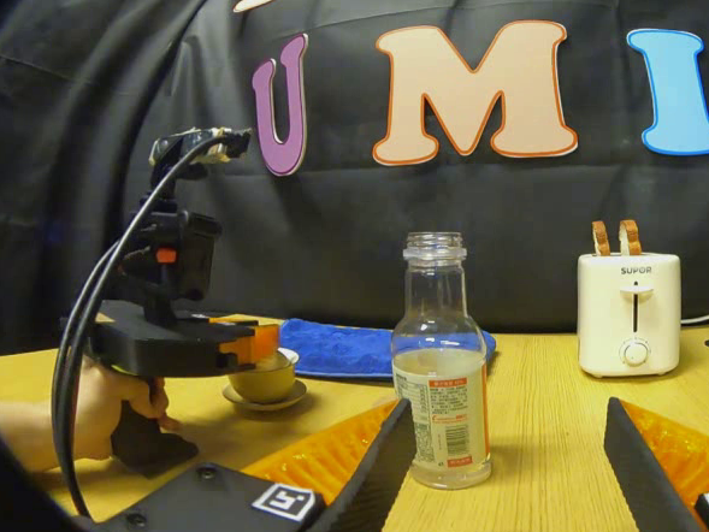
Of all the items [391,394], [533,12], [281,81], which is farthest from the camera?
[281,81]

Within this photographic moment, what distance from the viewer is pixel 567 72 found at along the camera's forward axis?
51.6cm

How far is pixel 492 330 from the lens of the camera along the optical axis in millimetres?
682

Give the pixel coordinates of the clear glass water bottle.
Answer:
[441, 364]

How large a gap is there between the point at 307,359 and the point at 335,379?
5.6 centimetres

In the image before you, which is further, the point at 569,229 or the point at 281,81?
the point at 281,81

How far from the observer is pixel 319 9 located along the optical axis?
0.756 metres

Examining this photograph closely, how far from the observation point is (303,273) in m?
0.838

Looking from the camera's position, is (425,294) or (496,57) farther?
(496,57)

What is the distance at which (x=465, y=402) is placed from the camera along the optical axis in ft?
0.723

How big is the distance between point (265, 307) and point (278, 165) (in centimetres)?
36.4

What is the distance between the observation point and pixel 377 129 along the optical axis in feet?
2.282

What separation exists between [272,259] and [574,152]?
673 mm

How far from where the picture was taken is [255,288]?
0.909m

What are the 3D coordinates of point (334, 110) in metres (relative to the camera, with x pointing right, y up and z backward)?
(-0.066, 0.354, -0.741)

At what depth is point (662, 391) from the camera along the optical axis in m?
0.294

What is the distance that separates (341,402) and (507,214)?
0.440 metres

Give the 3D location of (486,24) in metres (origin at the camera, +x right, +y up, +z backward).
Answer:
(0.204, 0.532, -0.575)
